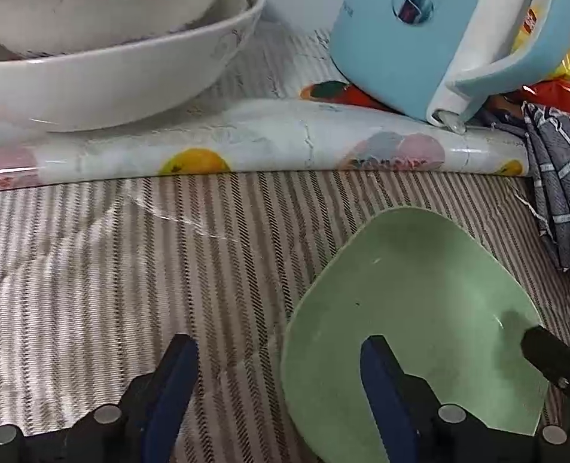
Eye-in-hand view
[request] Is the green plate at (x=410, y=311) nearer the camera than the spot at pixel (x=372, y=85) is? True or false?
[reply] True
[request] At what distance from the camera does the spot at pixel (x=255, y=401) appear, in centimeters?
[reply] About 14.6 centimeters
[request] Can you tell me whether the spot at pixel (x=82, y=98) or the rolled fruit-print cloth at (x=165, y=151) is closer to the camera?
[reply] The spot at pixel (x=82, y=98)
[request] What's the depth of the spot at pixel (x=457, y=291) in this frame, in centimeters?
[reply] About 19.9 centimeters
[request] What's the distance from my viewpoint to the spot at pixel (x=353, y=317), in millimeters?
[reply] About 178 millimeters
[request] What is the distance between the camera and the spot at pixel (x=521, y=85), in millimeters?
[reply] About 184 millimeters
